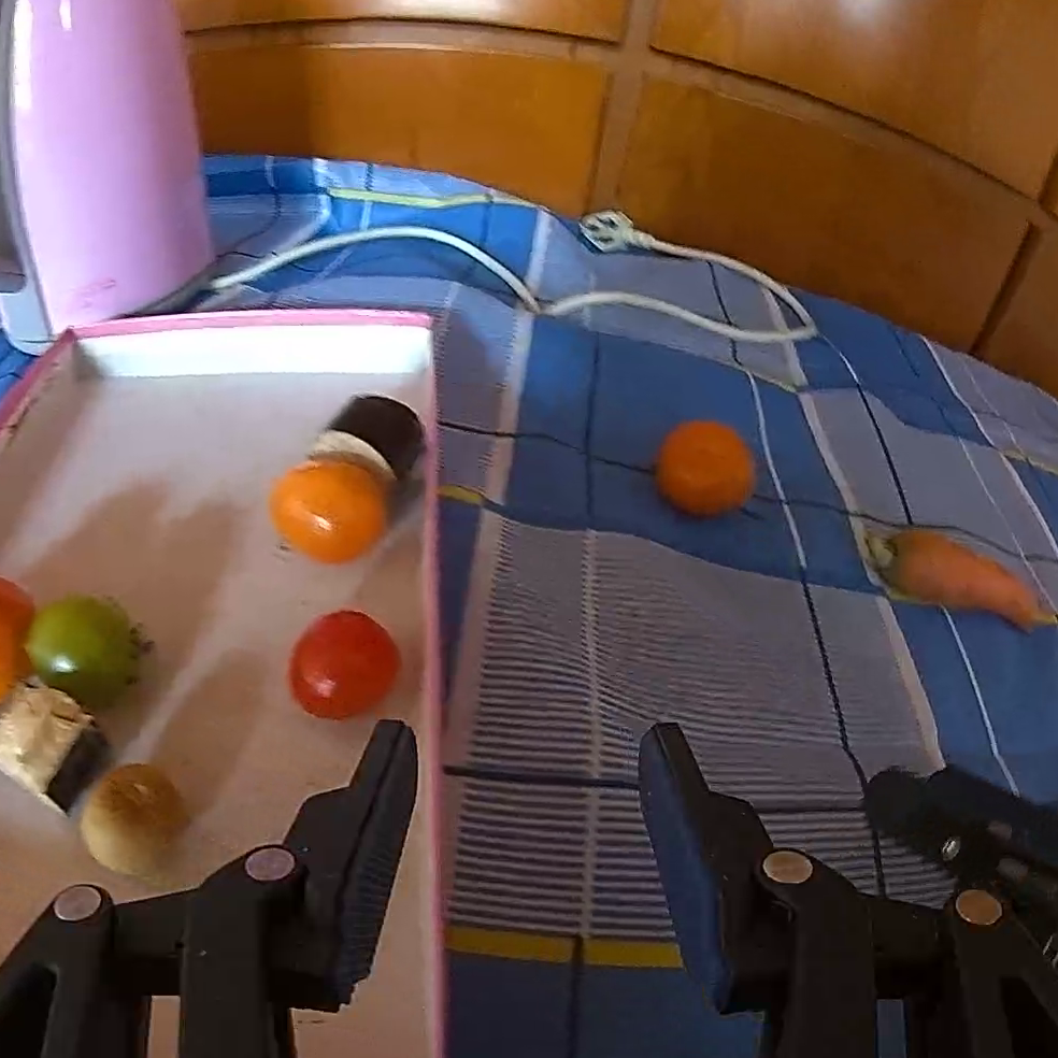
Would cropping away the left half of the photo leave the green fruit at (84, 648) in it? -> no
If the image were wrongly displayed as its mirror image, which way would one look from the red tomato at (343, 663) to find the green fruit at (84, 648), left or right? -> right
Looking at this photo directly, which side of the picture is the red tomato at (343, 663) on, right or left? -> left
